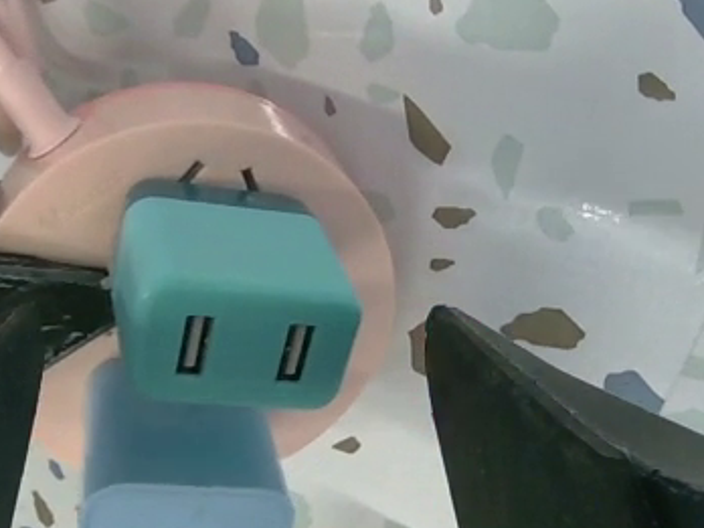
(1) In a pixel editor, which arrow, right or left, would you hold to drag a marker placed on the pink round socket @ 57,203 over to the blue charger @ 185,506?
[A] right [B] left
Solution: [A]
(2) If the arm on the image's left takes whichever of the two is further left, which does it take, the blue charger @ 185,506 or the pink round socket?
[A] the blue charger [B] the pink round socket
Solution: [B]
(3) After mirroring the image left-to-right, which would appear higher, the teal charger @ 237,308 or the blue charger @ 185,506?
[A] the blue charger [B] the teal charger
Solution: [B]
